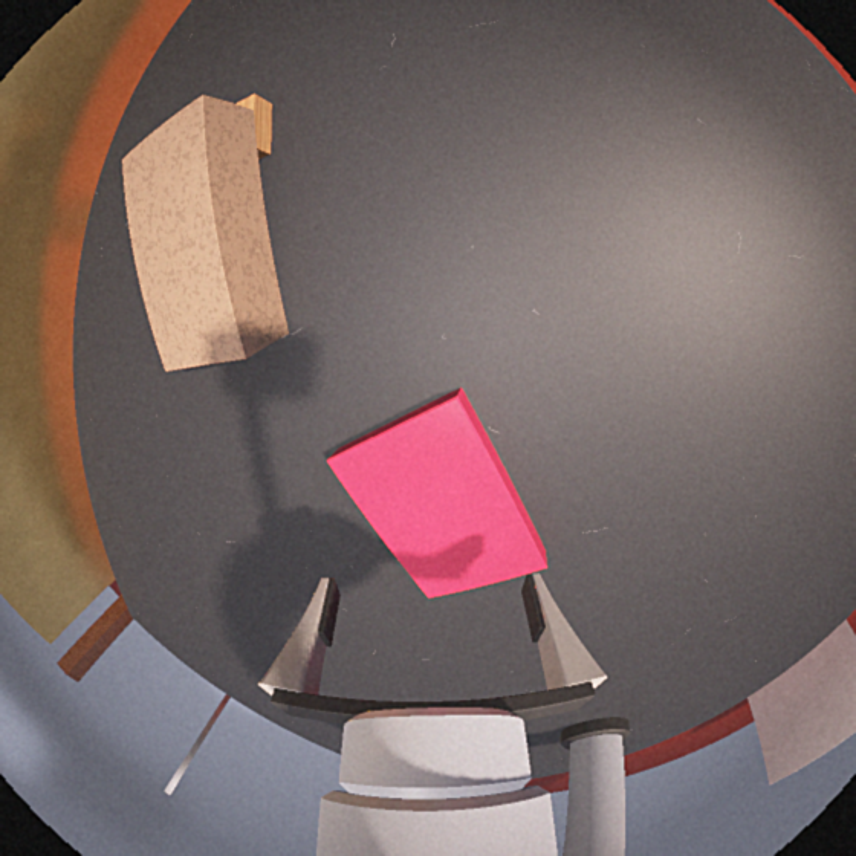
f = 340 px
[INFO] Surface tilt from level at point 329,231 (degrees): 0 deg
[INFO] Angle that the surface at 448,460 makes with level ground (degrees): 0 deg
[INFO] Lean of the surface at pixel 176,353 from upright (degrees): 81 deg
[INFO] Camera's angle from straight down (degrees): 26 deg
